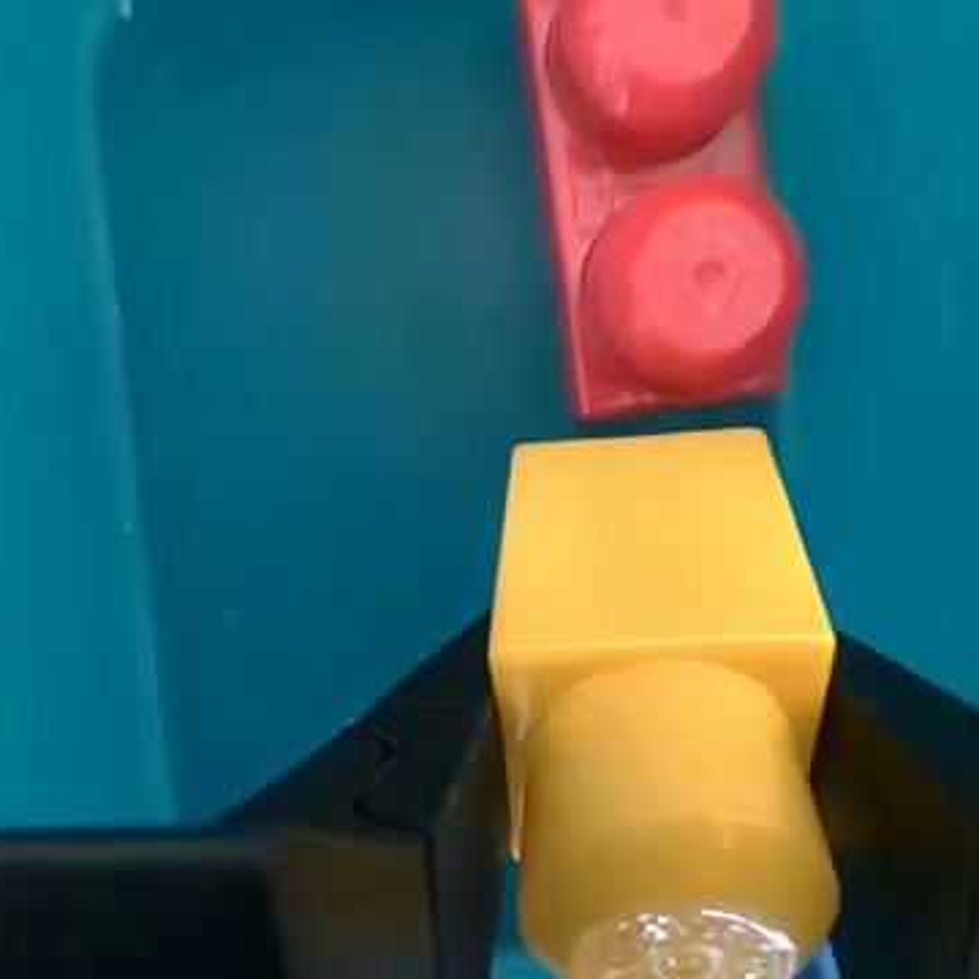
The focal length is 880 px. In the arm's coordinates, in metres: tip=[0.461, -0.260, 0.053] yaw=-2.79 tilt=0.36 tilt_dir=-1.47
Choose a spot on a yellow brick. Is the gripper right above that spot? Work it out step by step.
Yellow brick: at (651, 678)
Going straight down, the gripper lands at: (639, 643)
Error right in the picture: about -0.005 m
Error up in the picture: about 0.003 m
Picture right, in the arm's axes = (cos(yaw), sin(yaw)) = (cos(-2.79), sin(-2.79)) = (-0.939, -0.344)
Picture up, in the arm's axes = (-sin(yaw), cos(yaw)) = (0.344, -0.939)
Move = error right * picture right + error up * picture up = -0.005 * (-0.939, -0.344) + 0.003 * (0.344, -0.939) = (0.006, -0.001) m
Target = tip + move = (0.461, -0.260) + (0.006, -0.001) = (0.467, -0.261) m
Length of the move = sqrt(0.006^2 + (-0.001)^2) = 0.006 m
Lined up (within 0.02 m)? 0.006 < 0.02, so yes
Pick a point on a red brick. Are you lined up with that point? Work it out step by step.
Red brick: at (664, 189)
Going straight down, the gripper lands at: (639, 643)
Error right in the picture: about 0.003 m
Error up in the picture: about 0.057 m
Picture right, in the arm's axes = (cos(yaw), sin(yaw)) = (cos(-2.79), sin(-2.79)) = (-0.939, -0.344)
Picture up, in the arm's axes = (-sin(yaw), cos(yaw)) = (0.344, -0.939)
Move = error right * picture right + error up * picture up = 0.003 * (-0.939, -0.344) + 0.057 * (0.344, -0.939) = (0.017, -0.055) m
Target = tip + move = (0.461, -0.260) + (0.017, -0.055) = (0.478, -0.315) m
Length of the move = sqrt(0.017^2 + (-0.055)^2) = 0.058 m
Lined up (within 0.02 m)? 0.058 >= 0.02, so no
